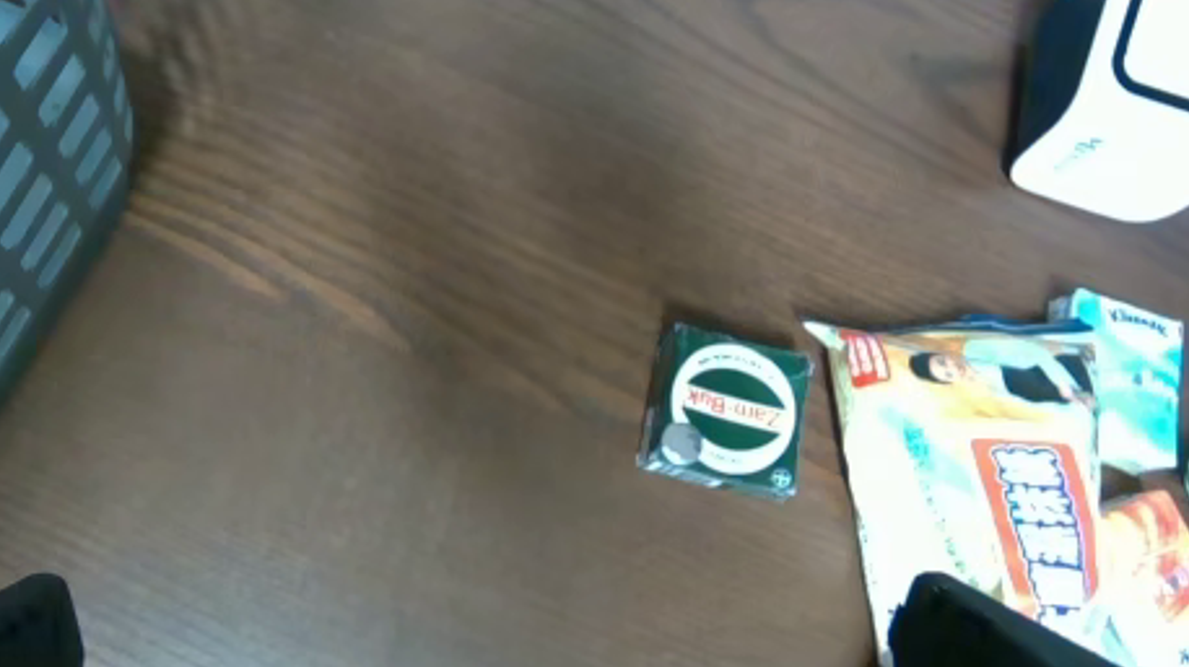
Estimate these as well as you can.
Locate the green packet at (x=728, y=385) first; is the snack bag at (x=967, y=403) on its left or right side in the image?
right
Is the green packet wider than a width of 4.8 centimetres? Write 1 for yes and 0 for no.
1
